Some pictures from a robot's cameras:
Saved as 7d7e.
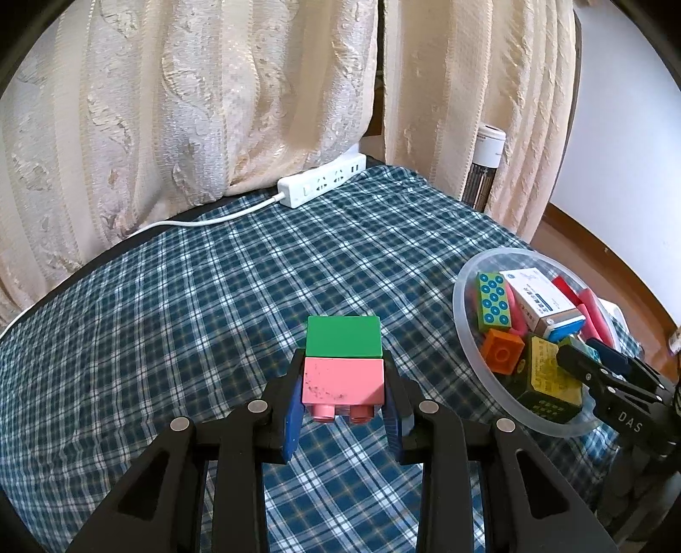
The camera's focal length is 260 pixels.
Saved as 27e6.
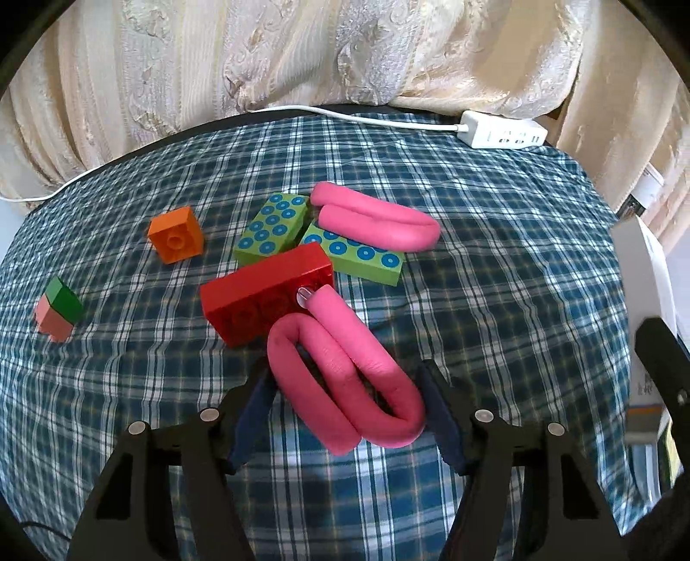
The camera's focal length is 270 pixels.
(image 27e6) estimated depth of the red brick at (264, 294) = 116 millimeters
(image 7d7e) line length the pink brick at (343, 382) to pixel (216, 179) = 378 millimeters
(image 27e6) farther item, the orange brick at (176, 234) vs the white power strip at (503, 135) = The white power strip
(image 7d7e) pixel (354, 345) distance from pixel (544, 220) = 2671 millimeters
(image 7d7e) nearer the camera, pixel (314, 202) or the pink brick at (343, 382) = The pink brick at (343, 382)
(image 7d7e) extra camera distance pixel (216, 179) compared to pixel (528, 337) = 165 millimeters
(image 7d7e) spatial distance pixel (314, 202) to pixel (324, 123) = 128 millimeters
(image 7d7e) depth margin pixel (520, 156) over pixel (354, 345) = 677 millimeters
